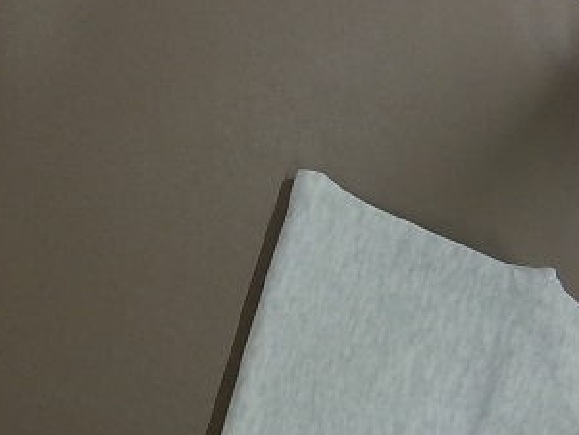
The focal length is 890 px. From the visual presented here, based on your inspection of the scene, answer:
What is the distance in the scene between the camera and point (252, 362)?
1.125ft

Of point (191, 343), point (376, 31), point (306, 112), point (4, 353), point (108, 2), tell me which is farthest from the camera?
point (376, 31)

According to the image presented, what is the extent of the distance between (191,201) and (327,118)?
3.23 inches

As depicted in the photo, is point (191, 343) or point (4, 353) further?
point (191, 343)

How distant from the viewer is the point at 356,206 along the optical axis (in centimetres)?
38.7

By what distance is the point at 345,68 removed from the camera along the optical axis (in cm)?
41.1

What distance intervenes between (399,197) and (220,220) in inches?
3.69

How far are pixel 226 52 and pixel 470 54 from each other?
0.142 metres

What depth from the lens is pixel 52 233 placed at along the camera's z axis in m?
0.317

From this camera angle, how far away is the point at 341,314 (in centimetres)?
37.0

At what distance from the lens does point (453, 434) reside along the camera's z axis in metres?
0.383

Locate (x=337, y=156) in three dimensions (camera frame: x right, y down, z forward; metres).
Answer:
(0.021, -0.027, 0.395)

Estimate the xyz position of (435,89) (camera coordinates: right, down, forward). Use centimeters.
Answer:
(7.1, -6.2, 43.8)

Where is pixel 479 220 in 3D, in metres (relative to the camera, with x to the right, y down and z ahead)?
(0.090, 0.001, 0.429)

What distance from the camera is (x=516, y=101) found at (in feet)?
1.526

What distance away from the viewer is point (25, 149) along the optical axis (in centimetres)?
32.1

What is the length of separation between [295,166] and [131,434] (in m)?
0.133

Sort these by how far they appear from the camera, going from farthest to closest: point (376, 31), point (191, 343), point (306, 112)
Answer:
point (376, 31) → point (306, 112) → point (191, 343)

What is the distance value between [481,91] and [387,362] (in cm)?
15.7

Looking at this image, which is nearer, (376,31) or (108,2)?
(108,2)

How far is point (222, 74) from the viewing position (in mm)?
375

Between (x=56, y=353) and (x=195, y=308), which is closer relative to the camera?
(x=56, y=353)

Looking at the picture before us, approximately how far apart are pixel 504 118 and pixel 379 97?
78 millimetres
